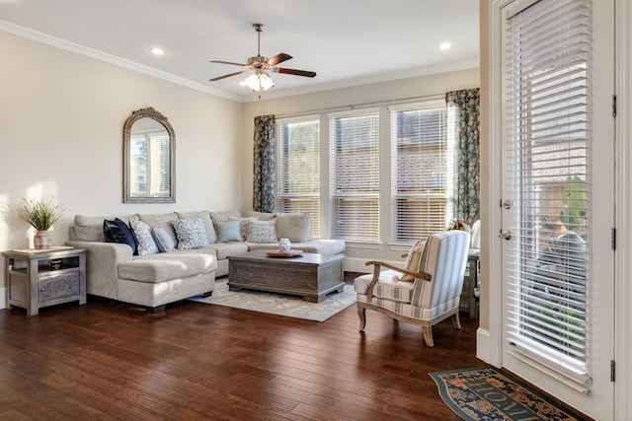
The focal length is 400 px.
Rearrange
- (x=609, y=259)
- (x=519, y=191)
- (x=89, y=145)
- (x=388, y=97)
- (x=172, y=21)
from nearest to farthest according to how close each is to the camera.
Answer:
(x=609, y=259) → (x=519, y=191) → (x=172, y=21) → (x=89, y=145) → (x=388, y=97)

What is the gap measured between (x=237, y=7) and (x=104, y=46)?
2.11 metres

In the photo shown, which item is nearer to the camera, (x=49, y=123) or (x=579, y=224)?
(x=579, y=224)

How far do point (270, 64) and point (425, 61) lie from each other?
244 centimetres

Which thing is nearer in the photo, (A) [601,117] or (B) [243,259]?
(A) [601,117]

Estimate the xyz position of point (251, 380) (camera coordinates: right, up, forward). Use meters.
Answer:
(-0.42, -1.10, 2.57)

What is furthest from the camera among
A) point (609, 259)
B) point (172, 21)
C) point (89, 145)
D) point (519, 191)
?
point (89, 145)

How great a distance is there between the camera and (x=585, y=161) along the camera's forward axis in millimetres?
2129

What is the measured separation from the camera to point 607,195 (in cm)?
200

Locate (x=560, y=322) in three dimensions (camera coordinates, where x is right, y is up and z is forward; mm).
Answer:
(1355, -624, 2207)

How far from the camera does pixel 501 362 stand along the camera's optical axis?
273cm

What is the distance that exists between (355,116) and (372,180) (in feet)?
3.56

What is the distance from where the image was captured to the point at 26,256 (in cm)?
401

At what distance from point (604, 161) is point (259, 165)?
5.81m

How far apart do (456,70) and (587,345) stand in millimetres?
4441

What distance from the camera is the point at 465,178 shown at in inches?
213

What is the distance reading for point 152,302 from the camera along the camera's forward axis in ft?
13.4

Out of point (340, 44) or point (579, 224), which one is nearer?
point (579, 224)

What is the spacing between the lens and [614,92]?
1968mm

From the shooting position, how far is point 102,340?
3316 mm

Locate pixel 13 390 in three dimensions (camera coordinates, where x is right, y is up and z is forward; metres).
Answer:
(-1.84, -1.10, 2.42)

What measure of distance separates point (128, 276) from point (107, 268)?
0.37 metres

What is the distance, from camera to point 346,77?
6.24m
